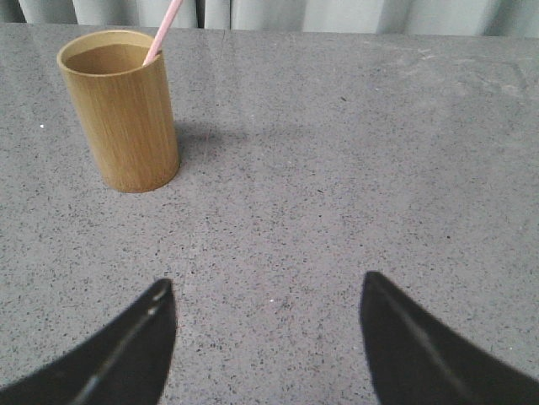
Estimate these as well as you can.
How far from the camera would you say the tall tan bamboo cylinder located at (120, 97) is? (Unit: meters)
0.329

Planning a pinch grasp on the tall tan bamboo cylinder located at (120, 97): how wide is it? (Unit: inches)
3.1

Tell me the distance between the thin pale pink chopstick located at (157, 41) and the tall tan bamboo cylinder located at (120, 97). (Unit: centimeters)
5.4

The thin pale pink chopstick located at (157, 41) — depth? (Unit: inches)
13.2

